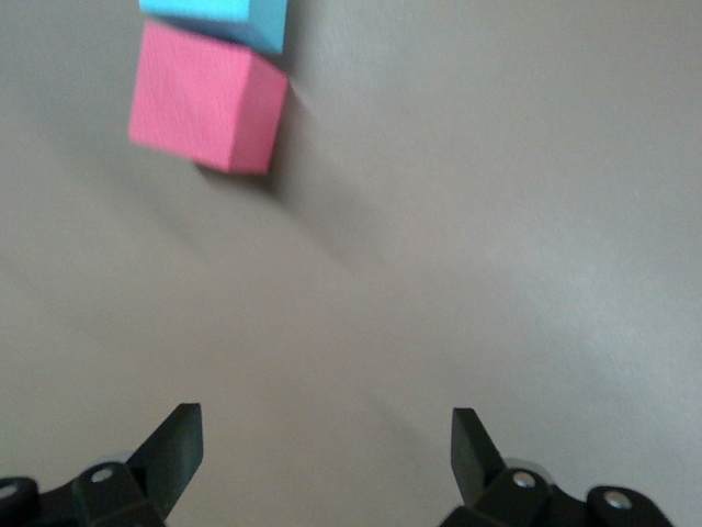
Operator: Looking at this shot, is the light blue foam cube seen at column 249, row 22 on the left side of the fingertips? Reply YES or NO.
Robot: YES.
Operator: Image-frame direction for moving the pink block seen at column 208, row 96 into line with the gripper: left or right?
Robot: Right.
